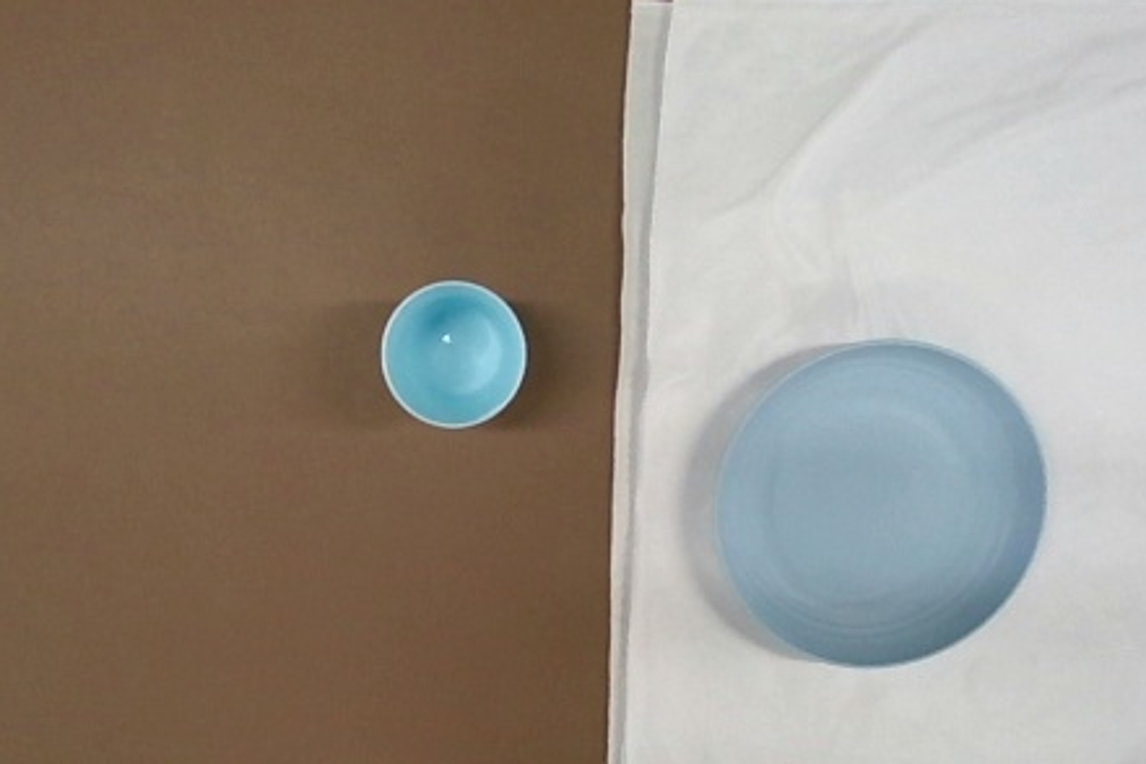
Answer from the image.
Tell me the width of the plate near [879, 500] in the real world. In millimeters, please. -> approximately 193 mm
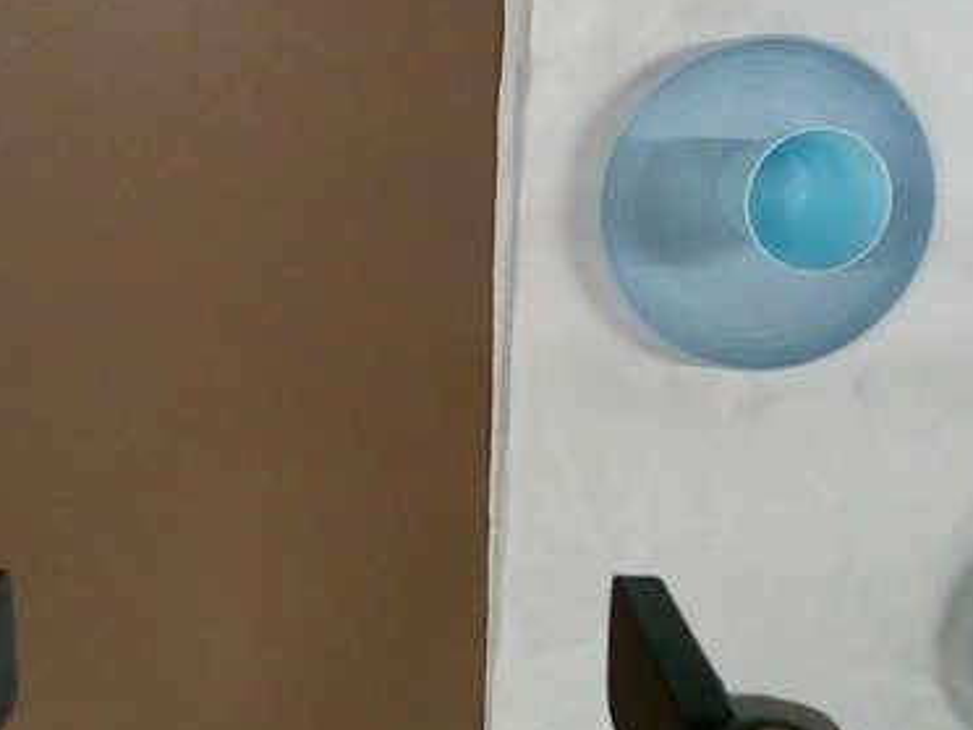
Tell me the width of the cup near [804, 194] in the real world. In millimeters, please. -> approximately 96 mm
